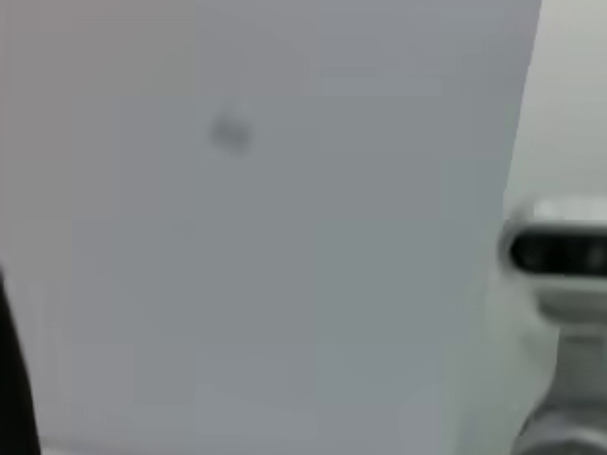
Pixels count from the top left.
Is the gap between the camera and the spot at (x=116, y=4) smaller than 2 m?
Answer: yes
What's the as-the-crow-flies distance from the spot at (x=330, y=419) to the spot at (x=133, y=66) in m? Number only.
Answer: 0.305
What depth does the camera see the spot at (x=133, y=66) at in m? Number only.
Answer: 0.898
I want to know how far the spot at (x=284, y=450) is from the camera. I need it in m. Number only.
Answer: 0.882
How much distance separates the camera from the spot at (x=330, y=419) in m? Number only.
Answer: 0.877
The spot at (x=162, y=216) is how far from the camera in m? Number only.
Answer: 0.897
